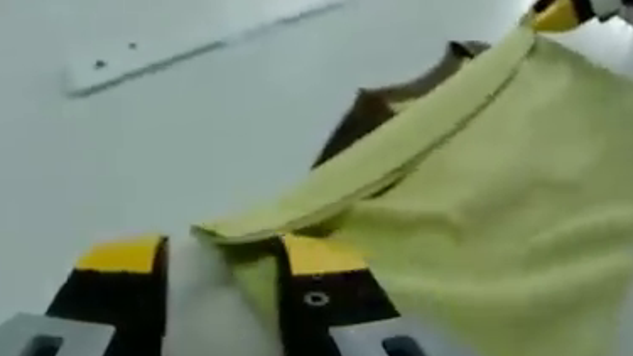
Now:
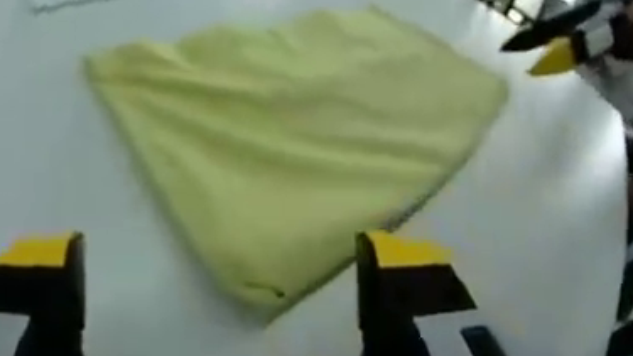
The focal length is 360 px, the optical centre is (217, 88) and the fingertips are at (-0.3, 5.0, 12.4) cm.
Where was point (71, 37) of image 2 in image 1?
[126, 114]
